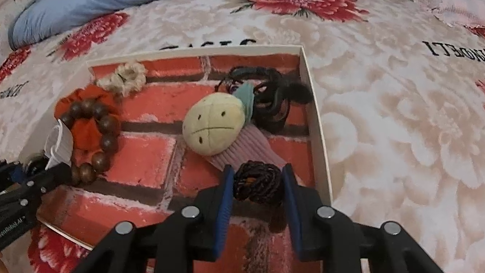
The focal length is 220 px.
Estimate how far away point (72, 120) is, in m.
0.18
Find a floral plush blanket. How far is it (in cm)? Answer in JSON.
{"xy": [432, 113], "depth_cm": 20.0}
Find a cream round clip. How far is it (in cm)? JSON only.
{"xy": [212, 124], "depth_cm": 16.1}
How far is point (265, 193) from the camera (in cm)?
11.1
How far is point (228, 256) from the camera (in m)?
0.13
